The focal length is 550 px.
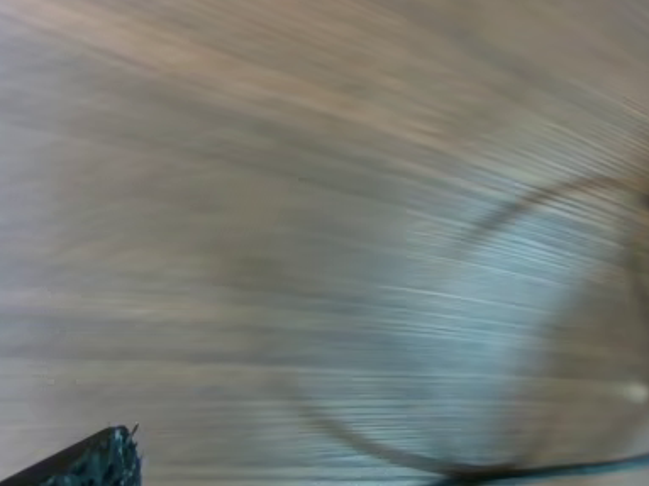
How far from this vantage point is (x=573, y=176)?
0.245m

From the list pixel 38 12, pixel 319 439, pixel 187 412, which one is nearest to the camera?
pixel 38 12

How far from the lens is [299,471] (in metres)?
0.206

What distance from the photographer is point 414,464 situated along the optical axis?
229 mm

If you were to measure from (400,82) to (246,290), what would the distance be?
0.093 metres

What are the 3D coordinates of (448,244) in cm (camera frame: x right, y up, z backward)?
(5.1, -0.1, -22.0)

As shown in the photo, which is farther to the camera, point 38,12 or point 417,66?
point 417,66

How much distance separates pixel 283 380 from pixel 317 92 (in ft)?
0.331

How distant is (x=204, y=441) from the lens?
7.47 inches

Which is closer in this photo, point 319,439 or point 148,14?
point 148,14

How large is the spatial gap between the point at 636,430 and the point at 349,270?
220 millimetres

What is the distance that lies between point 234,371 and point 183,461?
0.110ft

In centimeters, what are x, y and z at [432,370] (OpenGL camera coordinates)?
(4.6, -5.4, -22.6)

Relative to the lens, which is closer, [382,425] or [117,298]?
[117,298]

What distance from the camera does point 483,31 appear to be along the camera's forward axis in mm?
213

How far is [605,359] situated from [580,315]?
3.7 centimetres

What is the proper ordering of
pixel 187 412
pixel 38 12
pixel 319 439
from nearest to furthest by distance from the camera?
pixel 38 12 → pixel 187 412 → pixel 319 439

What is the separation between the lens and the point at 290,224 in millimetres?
192

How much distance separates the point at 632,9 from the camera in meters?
0.246

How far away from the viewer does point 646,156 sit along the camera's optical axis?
265mm

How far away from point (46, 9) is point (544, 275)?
0.687ft

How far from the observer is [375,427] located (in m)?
0.218

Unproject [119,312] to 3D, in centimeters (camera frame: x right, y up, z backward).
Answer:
(-6.0, -2.1, -17.4)
